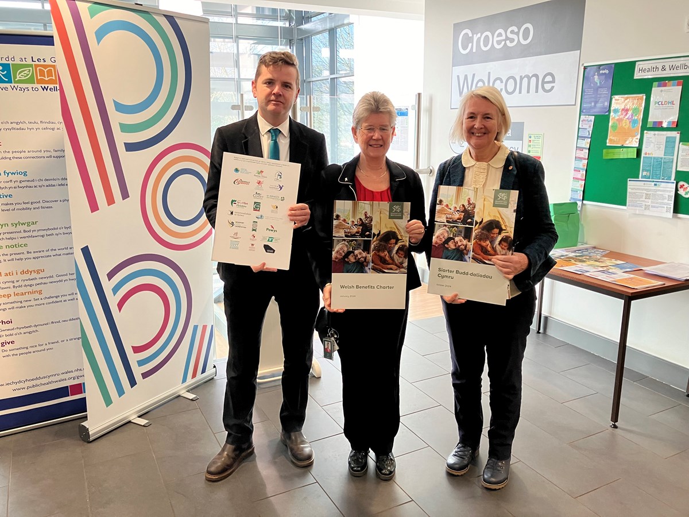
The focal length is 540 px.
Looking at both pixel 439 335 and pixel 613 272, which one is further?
pixel 439 335

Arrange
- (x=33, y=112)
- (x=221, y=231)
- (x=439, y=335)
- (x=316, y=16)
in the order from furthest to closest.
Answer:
1. (x=316, y=16)
2. (x=439, y=335)
3. (x=33, y=112)
4. (x=221, y=231)

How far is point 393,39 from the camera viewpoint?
23.2ft

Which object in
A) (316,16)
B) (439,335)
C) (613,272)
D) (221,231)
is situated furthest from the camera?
(316,16)

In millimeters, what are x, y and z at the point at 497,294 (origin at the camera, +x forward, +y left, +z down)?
(2090, -591, 141)

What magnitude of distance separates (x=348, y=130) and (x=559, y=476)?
12.7 ft

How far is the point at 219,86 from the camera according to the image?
6.59 m

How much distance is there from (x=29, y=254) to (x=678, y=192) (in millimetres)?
3612

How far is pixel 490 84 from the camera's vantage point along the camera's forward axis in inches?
178

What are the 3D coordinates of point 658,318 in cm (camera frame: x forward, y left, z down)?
(340, -198, 38)

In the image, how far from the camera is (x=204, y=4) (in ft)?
21.8

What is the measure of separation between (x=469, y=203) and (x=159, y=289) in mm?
1791

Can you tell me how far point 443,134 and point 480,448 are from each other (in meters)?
3.39

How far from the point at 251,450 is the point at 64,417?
1144mm

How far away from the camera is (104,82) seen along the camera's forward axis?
2.57 metres

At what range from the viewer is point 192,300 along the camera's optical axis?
10.5 ft

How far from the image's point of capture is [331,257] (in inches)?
85.5

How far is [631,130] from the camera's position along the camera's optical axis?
340 cm

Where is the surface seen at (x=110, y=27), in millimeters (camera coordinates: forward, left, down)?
(2562, 1109, -1092)

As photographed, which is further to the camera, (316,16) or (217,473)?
(316,16)

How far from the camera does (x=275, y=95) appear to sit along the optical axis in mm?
2160

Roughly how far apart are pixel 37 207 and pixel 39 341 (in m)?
0.70

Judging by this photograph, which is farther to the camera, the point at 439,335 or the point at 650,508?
the point at 439,335
